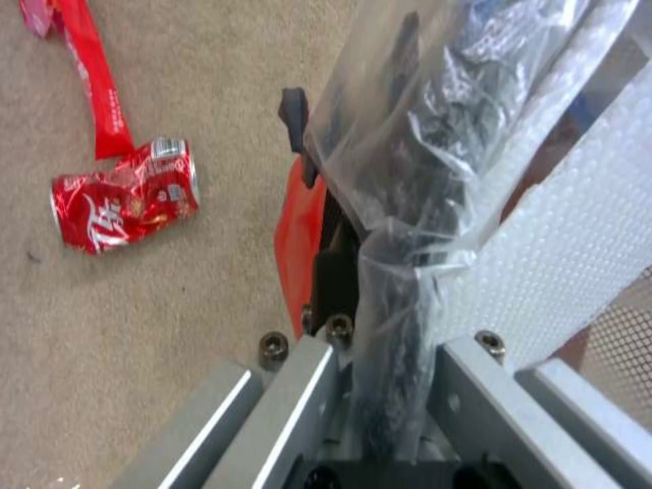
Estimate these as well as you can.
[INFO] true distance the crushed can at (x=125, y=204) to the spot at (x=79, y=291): 3.3 inches
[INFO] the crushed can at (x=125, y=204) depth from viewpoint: 12.5 inches
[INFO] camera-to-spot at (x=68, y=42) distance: 12.7 inches
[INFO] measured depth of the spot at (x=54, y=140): 12.8 inches
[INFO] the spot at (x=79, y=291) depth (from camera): 12.9 inches
